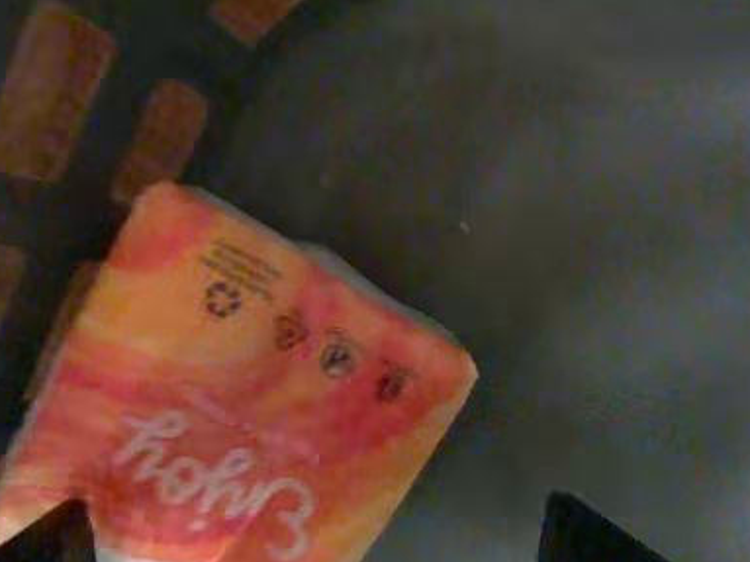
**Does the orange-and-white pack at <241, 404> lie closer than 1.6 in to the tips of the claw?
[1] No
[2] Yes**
[2] Yes

